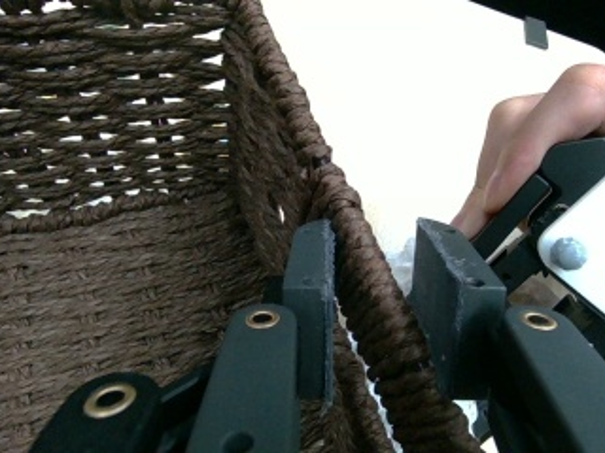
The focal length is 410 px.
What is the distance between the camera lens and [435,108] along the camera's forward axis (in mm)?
304

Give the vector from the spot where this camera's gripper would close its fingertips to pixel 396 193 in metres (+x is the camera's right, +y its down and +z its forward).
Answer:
(0.040, -0.029, 0.146)

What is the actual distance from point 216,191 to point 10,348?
11.3 cm

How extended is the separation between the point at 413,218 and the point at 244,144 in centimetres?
11.9

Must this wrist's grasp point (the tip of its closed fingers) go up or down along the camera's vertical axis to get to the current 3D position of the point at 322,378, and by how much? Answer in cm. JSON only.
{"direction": "down", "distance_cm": 2.1}

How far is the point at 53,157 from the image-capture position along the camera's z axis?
18.7cm

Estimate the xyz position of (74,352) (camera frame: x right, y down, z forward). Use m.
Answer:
(-0.097, 0.054, 0.185)

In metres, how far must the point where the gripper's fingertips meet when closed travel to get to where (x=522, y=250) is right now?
0.06

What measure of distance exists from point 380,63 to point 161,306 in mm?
247

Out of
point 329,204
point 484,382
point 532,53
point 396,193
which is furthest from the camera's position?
point 532,53

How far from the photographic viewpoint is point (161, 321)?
195 mm

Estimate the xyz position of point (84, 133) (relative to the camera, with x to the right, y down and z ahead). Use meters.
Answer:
(-0.092, -0.040, 0.182)

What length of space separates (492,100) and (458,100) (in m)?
0.03

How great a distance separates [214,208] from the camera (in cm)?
22.5

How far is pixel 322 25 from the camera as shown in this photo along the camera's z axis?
0.34 meters

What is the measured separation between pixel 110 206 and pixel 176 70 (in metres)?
0.08

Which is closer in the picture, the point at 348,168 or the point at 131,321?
the point at 131,321

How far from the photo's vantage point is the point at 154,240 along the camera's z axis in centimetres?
21.3

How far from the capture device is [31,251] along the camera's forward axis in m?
0.20

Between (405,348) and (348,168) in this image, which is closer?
(405,348)

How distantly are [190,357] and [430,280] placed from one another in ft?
0.45

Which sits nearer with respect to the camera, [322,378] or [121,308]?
[322,378]

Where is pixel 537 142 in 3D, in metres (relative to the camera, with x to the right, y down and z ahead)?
(0.076, -0.027, 0.126)

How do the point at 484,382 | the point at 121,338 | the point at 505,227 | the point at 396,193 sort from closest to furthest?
the point at 484,382, the point at 505,227, the point at 121,338, the point at 396,193

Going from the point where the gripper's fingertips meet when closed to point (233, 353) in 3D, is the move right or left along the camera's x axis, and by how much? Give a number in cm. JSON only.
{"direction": "left", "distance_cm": 3.0}

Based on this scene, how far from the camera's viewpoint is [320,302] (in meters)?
0.07

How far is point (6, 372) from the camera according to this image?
0.18 m
